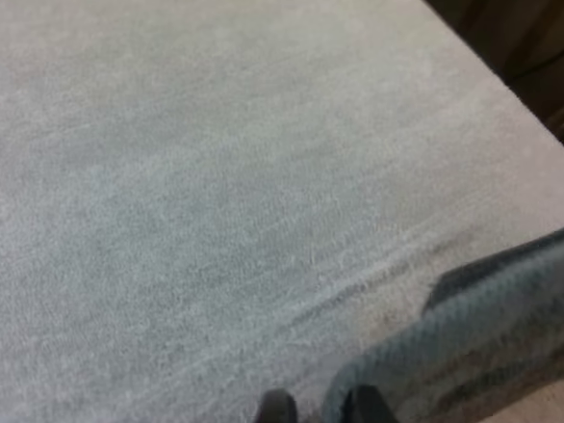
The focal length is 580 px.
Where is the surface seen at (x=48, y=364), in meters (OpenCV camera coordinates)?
(-0.123, 0.081, 0.311)

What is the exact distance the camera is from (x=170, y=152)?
0.402m

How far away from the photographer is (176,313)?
0.342 meters

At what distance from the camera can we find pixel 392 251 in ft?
1.318

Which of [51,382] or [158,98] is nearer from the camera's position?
[51,382]

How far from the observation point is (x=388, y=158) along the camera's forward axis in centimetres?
44.4

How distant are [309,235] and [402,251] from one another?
0.221 ft

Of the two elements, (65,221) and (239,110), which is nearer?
(65,221)

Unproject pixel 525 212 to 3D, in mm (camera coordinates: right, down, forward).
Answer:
(188, 1, 453)

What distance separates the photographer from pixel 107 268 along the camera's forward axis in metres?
0.347

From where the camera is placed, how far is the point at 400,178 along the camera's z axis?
43.7 centimetres

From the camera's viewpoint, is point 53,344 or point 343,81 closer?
point 53,344

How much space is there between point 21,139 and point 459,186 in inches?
12.20

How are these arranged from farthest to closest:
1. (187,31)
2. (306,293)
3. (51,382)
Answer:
1. (187,31)
2. (306,293)
3. (51,382)

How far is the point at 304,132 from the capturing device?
439mm

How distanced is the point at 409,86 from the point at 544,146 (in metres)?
0.124

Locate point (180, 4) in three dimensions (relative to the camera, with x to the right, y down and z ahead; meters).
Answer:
(-0.081, -0.166, 0.480)

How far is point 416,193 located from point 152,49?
225mm

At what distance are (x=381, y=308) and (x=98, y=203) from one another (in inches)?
7.52

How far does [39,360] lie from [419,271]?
24.1cm

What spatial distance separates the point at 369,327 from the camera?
368 mm

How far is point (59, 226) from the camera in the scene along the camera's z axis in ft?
1.160

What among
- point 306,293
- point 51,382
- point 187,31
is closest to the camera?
point 51,382
